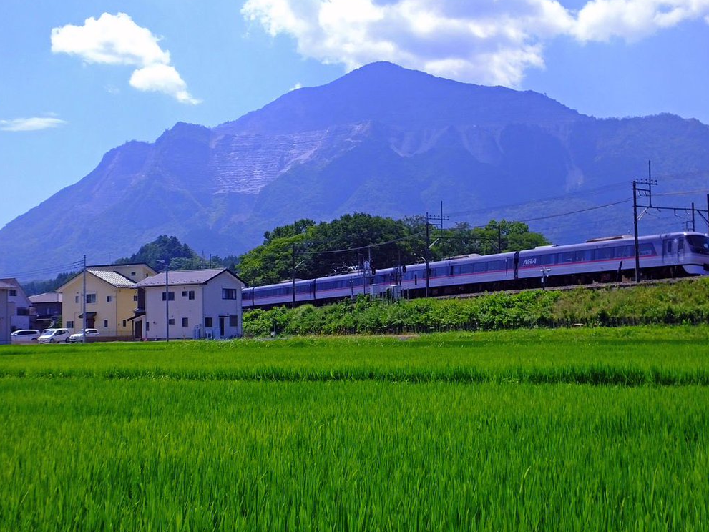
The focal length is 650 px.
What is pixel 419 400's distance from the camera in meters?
7.01

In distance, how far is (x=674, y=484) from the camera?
3.17 metres

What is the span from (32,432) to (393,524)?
3.89 m

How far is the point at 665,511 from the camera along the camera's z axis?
2729 millimetres

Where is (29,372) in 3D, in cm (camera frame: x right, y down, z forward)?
(-712, 233, 1432)

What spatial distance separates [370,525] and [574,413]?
3507mm

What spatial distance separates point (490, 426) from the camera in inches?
200

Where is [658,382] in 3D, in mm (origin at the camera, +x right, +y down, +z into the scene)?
(4563, 1756, 9666)

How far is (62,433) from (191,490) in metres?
2.35

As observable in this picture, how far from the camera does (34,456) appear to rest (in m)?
4.17

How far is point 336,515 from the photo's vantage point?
277 centimetres

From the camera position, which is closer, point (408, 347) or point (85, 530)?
point (85, 530)

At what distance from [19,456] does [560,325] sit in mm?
29178

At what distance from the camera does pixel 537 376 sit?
10.7m

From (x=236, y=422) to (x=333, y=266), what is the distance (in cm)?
7239

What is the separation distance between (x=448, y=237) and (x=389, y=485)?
73386 millimetres

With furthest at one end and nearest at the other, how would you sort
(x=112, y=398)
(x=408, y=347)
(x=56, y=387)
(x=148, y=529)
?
1. (x=408, y=347)
2. (x=56, y=387)
3. (x=112, y=398)
4. (x=148, y=529)

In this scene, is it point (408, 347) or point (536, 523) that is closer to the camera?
point (536, 523)

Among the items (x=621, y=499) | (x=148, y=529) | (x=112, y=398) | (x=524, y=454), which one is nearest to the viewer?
(x=148, y=529)

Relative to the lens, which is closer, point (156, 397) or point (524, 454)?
point (524, 454)

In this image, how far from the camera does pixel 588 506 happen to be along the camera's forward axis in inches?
108

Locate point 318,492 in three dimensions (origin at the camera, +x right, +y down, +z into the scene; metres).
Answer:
(-0.17, 1.09, 3.12)

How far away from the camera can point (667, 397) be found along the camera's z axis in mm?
6686
